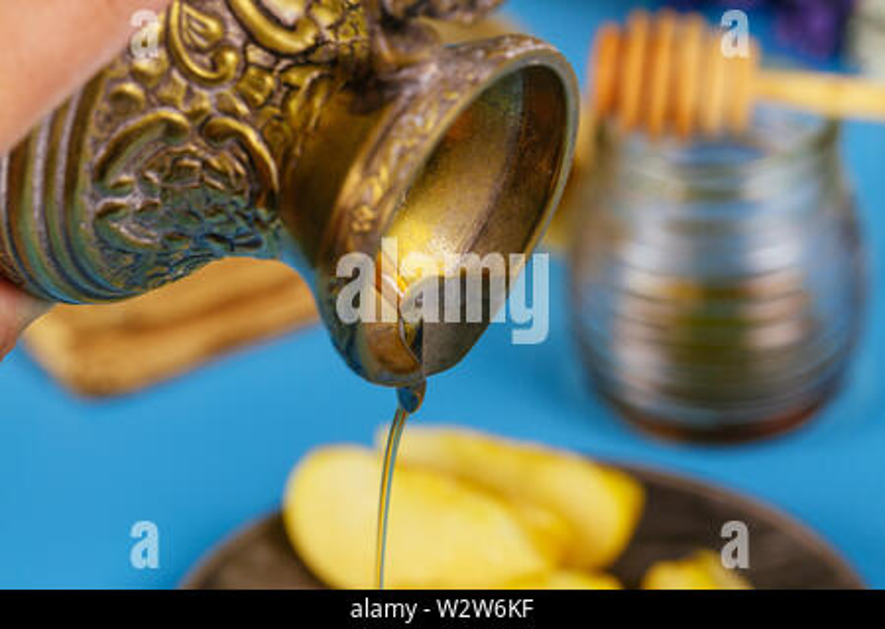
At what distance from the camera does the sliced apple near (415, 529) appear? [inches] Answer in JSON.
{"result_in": 18.8}
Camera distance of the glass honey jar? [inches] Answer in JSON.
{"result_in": 21.1}
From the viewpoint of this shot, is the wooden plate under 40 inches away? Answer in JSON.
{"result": true}
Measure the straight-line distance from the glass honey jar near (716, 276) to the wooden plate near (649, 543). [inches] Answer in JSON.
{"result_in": 3.1}
